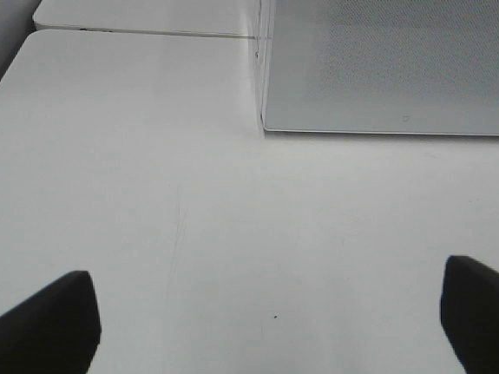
Please say distance from gripper finger tip until the microwave located at column 423, row 67.
(A) 59.3 centimetres (B) 35.9 centimetres
B
